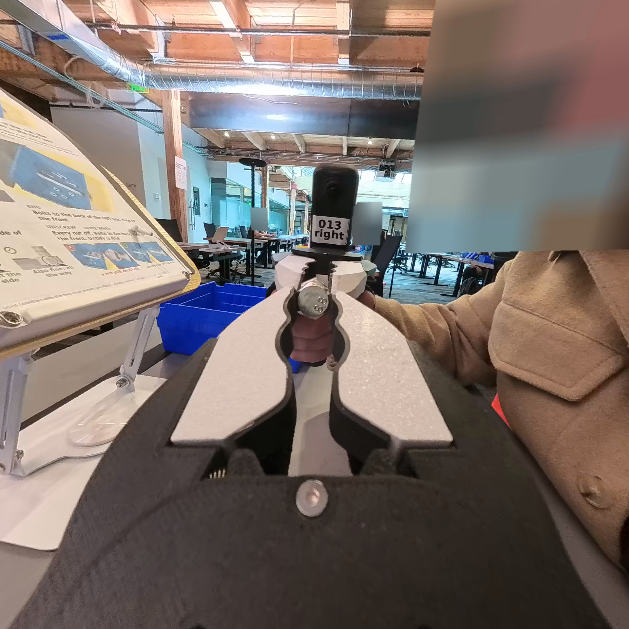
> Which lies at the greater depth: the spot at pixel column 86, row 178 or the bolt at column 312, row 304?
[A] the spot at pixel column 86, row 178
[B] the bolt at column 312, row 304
A
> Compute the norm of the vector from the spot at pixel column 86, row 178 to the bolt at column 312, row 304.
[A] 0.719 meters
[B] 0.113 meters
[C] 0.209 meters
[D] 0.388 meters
D
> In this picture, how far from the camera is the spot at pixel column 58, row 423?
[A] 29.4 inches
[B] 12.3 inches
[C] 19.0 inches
B
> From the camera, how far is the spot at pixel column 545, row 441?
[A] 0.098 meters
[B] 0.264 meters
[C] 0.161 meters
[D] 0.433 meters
B
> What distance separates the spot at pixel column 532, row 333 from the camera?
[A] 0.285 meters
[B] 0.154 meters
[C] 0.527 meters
A
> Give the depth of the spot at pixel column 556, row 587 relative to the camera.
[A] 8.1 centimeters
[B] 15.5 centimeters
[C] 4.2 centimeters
C
